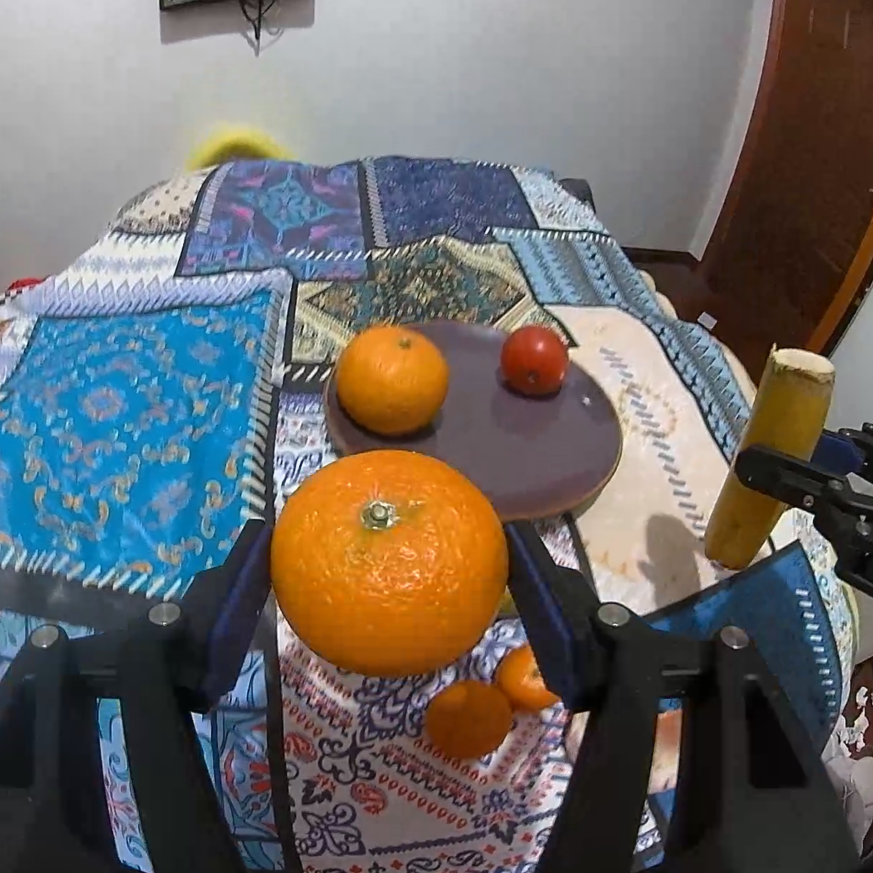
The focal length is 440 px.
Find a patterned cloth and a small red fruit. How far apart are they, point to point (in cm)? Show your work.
Patterned cloth: at (141, 400), depth: about 27.2 cm
Small red fruit: at (534, 358), depth: about 28.5 cm
Gap across the image: about 27.2 cm
Depth gap = 28.5 - 27.2 = 1.3 cm
Straight-line distance = sqrt(gap across the image^2 + depth gap^2) = sqrt(27.2^2 + 1.3^2) = 27.2 cm
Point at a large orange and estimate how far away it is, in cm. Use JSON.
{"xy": [388, 548], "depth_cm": 9.4}
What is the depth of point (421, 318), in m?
0.37
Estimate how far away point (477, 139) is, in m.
1.19
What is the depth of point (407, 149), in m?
1.18
